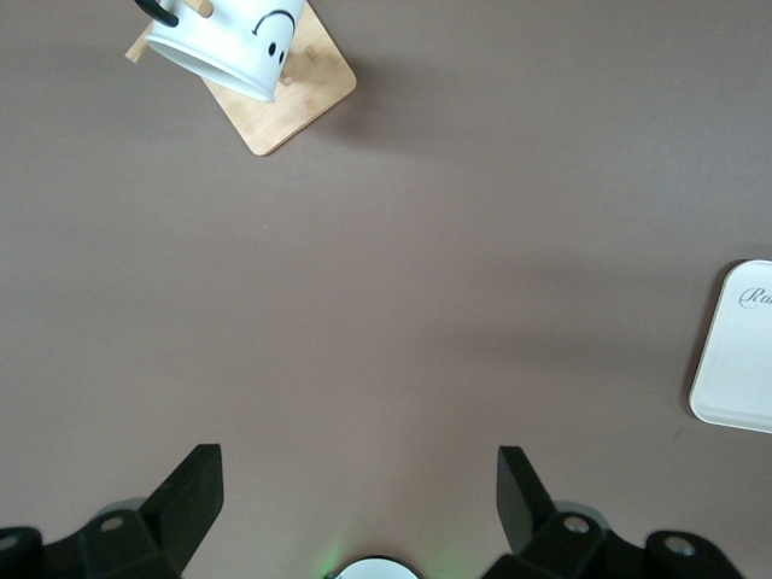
**Distance, please: fingertips to the cup.
Options: 20 centimetres | 29 centimetres**
29 centimetres

